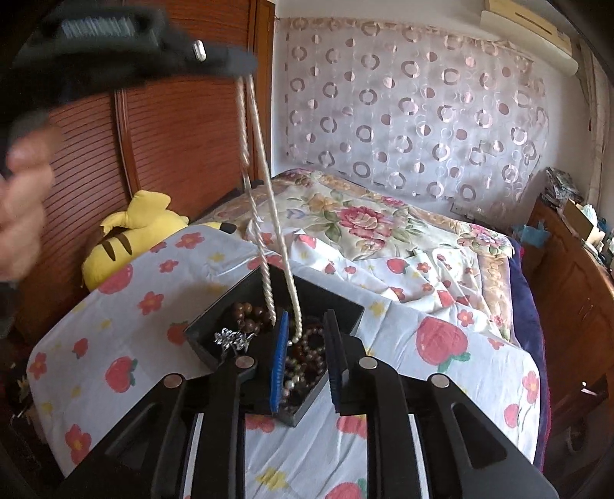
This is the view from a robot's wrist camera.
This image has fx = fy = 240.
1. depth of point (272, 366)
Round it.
Its depth is about 3 inches.
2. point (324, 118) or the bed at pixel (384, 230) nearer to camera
It's the bed at pixel (384, 230).
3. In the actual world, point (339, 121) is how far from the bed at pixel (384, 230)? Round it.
~51 inches
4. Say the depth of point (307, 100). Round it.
Estimated at 69 inches.
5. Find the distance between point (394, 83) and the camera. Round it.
Approximately 53 inches.
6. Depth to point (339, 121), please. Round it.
69 inches from the camera.
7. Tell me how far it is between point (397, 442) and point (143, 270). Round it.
~17 inches
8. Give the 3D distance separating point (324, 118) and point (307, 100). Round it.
Roughly 9 inches.
